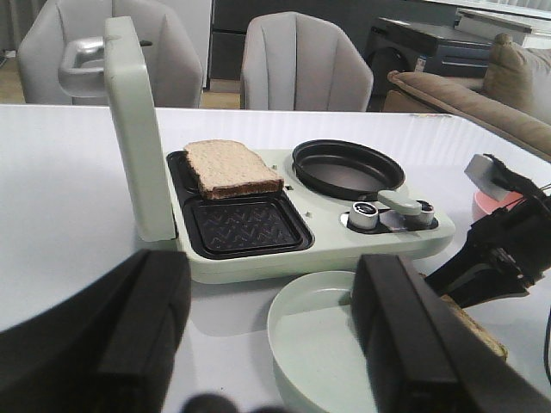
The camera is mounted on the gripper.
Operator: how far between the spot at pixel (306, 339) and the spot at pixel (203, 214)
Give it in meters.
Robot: About 0.178 m
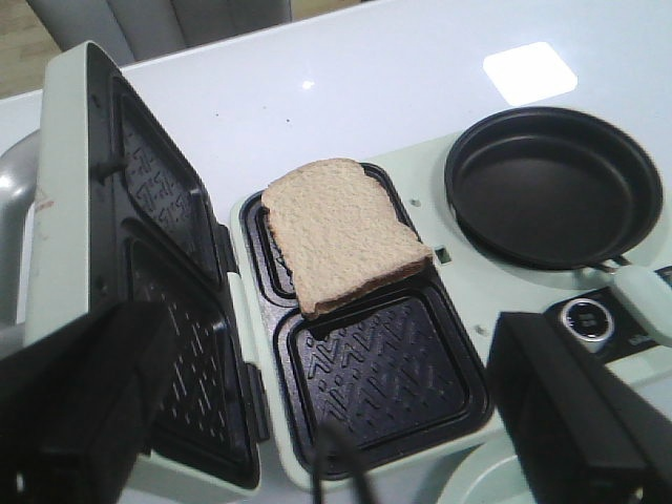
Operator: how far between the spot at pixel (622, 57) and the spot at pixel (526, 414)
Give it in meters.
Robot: About 0.654 m
